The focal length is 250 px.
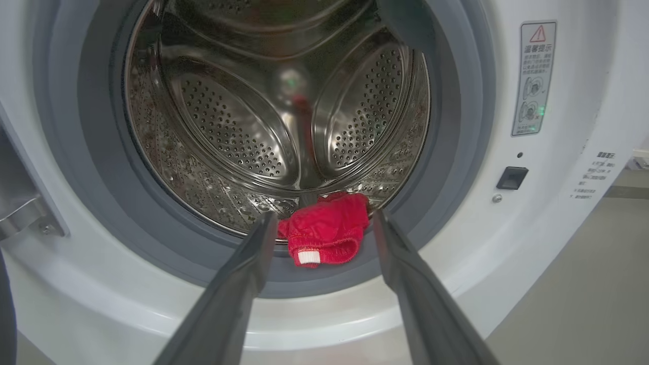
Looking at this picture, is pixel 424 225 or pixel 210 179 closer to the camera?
pixel 424 225

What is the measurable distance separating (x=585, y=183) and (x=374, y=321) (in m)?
0.272

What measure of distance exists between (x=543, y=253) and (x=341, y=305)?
23.9 centimetres

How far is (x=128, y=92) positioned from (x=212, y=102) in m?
0.311

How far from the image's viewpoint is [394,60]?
493mm

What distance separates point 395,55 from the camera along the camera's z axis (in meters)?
0.490

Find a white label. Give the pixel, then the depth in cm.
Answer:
(309, 257), 28.6 cm

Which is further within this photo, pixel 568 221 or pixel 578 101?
pixel 568 221

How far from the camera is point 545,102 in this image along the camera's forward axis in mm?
190

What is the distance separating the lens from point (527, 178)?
9.02 inches

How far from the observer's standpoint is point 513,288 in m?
0.300

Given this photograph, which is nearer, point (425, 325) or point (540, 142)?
point (425, 325)

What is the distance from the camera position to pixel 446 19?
6.03 inches

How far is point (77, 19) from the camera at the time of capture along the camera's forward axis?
13.4 cm

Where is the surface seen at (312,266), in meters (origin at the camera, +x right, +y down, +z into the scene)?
(-0.015, 0.085, 0.296)

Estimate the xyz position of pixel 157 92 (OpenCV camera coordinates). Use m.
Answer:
(-0.329, -0.204, 0.473)

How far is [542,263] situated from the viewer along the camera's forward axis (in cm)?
27.7

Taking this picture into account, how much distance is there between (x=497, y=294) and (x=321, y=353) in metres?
0.241
